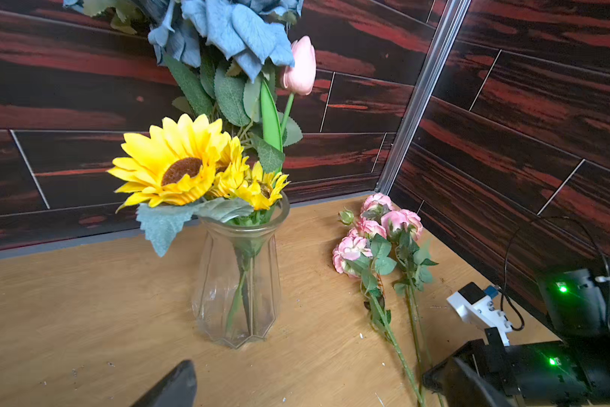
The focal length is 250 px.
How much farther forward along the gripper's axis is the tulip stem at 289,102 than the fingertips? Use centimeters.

21 centimeters.

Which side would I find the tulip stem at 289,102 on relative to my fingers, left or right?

Left.

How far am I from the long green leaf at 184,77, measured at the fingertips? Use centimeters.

23 centimeters.

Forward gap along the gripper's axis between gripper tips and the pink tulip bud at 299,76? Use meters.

0.20 meters.

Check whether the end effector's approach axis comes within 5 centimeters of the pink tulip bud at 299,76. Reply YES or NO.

NO.

